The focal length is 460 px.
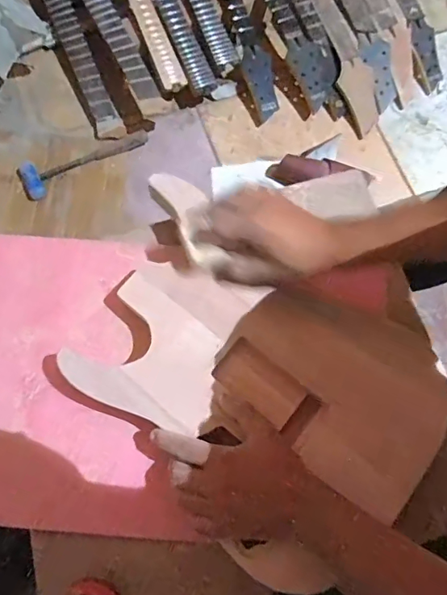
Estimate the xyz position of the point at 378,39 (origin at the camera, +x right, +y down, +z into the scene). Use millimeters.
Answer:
(367, -618, 1096)

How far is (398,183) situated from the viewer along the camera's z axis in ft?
3.584

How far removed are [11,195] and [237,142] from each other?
1.722 feet

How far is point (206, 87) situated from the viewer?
42.81 inches

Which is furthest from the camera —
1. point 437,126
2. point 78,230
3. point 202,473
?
point 437,126

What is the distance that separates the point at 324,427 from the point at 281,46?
0.939 meters

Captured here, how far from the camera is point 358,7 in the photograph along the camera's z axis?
43.51 inches

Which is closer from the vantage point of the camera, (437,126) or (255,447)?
(255,447)

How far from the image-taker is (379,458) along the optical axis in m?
0.483

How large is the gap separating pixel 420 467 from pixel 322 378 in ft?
0.419

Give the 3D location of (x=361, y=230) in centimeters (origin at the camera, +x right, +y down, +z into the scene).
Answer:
(13.7, -6.9, 46.6)

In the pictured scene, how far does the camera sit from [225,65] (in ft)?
3.486

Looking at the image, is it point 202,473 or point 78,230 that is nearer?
point 202,473

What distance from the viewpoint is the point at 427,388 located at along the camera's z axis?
0.513 m

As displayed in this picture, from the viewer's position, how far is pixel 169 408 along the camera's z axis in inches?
19.37

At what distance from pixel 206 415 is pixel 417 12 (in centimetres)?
113.1

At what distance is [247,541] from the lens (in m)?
0.452

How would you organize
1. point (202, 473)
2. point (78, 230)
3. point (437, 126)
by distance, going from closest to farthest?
point (202, 473) → point (78, 230) → point (437, 126)

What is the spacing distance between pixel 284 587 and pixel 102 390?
26.1 centimetres

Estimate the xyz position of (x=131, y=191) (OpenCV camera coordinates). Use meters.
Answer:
(-0.209, -0.240, 1.012)

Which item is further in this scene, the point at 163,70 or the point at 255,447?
the point at 163,70

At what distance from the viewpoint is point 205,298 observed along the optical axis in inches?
20.28

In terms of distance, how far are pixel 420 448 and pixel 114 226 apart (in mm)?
758
